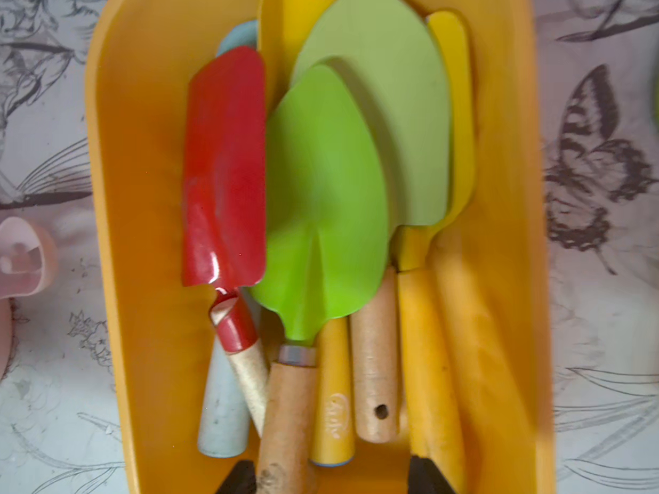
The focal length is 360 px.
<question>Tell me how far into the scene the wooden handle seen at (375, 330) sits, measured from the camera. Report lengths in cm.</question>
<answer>around 16.8 centimetres</answer>
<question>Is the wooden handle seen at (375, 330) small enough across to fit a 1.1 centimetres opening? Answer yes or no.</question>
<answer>no</answer>
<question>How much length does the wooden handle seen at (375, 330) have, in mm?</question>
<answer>around 64 millimetres</answer>
